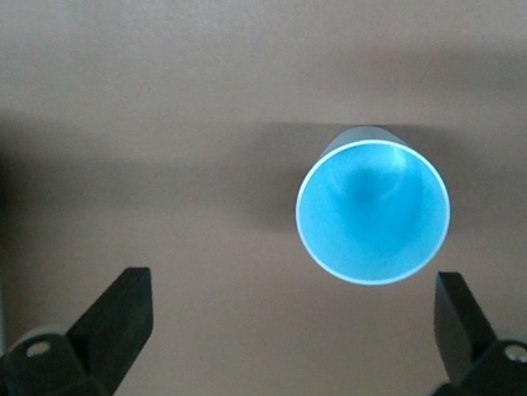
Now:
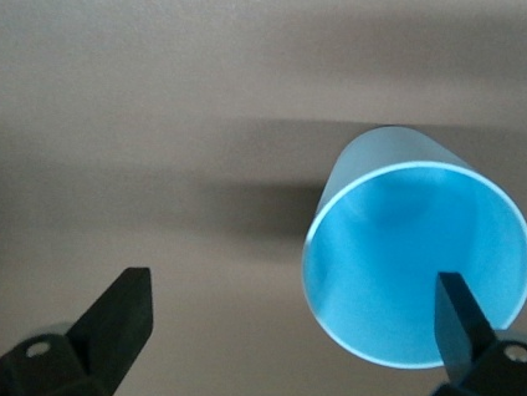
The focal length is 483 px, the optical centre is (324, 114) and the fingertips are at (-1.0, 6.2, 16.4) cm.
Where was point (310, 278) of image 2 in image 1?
[303, 227]
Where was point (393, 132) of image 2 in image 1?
[365, 129]
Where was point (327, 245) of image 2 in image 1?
[316, 208]
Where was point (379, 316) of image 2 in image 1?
[353, 255]
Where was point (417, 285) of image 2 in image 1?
[379, 239]
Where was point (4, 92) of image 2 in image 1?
[83, 106]
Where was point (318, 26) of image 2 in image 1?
[310, 55]
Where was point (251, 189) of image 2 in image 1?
[263, 175]
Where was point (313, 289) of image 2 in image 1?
[305, 235]
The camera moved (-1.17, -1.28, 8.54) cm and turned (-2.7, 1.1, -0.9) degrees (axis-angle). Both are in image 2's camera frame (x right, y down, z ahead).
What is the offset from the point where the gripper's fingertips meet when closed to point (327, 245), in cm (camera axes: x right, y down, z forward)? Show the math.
In image 1: (316, 208)
Lens distortion: small
With the camera's turn undone = (316, 208) rotated by (2.7, -1.1, 0.9) degrees = (306, 184)
Shift in y = 184 - 245 = -61 px
Pixels from centre = 184 - 114 = 70 px
Depth = (focal length × move down - pixels from centre × move ahead) / shift = (483 × (-1.28) - 70 × 8.54) / (-61) = (-618.24 - 597.8) / (-61) = -1216.04 / (-61) = 19.9 cm
Right of the camera = (x - centre x) × depth / focal length = (327 - 324) × 19.9 / 483 = 0.1 cm
Down from the camera = (y - centre y) × depth / focal length = (245 - 114) × 19.9 / 483 = 5.4 cm
Offset = (right, down, depth) - fingertips = (0.1, 5.4, 19.9) - (-1.0, 6.2, 16.4) = (1.1, -0.8, 3.5) cm
Between the fingers? no
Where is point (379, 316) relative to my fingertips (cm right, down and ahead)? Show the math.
In image 1: (353, 255)
Lens distortion: small
With the camera's turn undone = (353, 255) rotated by (2.7, -1.1, 0.9) degrees = (341, 231)
Shift in y = 231 - 316 = -85 px
Pixels from centre = 231 - 114 = 117 px
Depth = (focal length × move down - pixels from centre × move ahead) / shift = (483 × (-1.28) - 117 × 8.54) / (-85) = (-618.24 - 999.18) / (-85) = -1617.42 / (-85) = 19.0 cm
Right of the camera = (x - centre x) × depth / focal length = (379 - 324) × 19.0 / 483 = 2.2 cm
Down from the camera = (y - centre y) × depth / focal length = (316 - 114) × 19.0 / 483 = 7.9 cm
Offset = (right, down, depth) - fingertips = (2.2, 7.9, 19.0) - (-1.0, 6.2, 16.4) = (3.2, 1.7, 2.6) cm
Between the fingers? no
